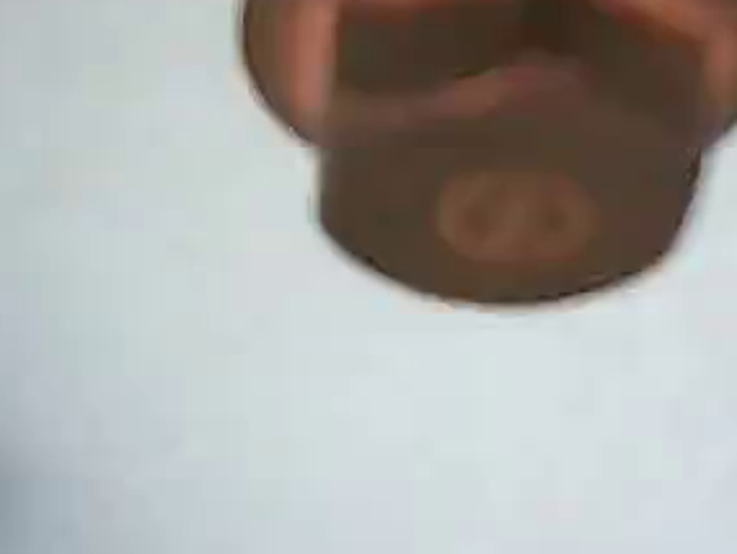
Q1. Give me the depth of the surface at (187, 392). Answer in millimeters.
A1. 247

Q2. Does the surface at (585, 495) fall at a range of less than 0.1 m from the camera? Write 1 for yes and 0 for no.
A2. 0

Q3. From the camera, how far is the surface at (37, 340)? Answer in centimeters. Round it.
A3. 24

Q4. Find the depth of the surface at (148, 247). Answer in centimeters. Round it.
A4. 24

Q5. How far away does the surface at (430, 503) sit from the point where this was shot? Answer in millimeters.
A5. 266

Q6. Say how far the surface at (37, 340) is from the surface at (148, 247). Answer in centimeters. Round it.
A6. 3

